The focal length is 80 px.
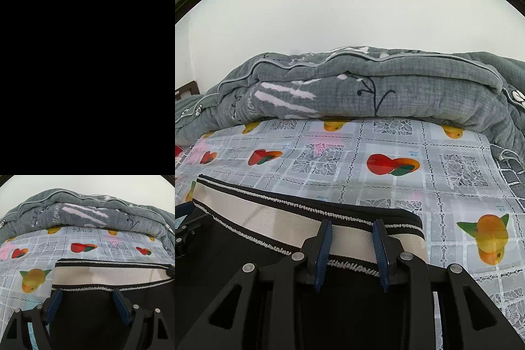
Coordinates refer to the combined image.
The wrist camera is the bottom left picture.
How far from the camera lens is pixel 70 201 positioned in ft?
0.850

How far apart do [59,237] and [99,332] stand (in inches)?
11.27

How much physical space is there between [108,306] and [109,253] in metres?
0.162

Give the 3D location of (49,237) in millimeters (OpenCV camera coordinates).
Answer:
(-137, -94, 271)

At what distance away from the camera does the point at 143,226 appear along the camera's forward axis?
11.53 inches

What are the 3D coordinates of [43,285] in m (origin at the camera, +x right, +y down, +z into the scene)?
(-0.083, 0.043, 0.136)

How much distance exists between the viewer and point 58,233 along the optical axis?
28.3 cm

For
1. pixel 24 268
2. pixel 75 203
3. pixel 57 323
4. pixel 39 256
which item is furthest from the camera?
pixel 75 203

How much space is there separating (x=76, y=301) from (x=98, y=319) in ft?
0.125

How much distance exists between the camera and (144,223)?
28.2 centimetres

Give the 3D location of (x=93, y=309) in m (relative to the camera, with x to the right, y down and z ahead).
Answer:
(0.008, 0.060, 0.095)

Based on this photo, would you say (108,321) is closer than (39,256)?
Yes

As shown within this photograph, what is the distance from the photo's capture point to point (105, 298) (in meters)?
0.104

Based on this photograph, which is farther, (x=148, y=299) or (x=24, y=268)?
(x=24, y=268)

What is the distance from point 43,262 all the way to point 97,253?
14.6cm

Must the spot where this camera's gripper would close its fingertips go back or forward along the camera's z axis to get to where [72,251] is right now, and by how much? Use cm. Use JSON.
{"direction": "forward", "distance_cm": 10.5}

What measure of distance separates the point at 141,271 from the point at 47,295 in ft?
0.558

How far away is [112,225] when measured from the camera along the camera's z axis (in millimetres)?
298

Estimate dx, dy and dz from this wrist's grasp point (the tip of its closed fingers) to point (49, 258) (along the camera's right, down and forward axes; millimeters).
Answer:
(-101, -56, 78)

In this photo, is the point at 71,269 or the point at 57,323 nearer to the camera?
the point at 57,323

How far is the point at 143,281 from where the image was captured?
11.6cm

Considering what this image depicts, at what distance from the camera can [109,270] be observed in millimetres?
121

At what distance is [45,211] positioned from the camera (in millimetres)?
264

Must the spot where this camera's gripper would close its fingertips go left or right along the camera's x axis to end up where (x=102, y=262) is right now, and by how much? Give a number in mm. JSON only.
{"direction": "right", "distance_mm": 24}

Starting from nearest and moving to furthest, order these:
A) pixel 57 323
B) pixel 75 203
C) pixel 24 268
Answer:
1. pixel 57 323
2. pixel 24 268
3. pixel 75 203

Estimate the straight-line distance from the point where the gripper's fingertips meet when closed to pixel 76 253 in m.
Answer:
0.123
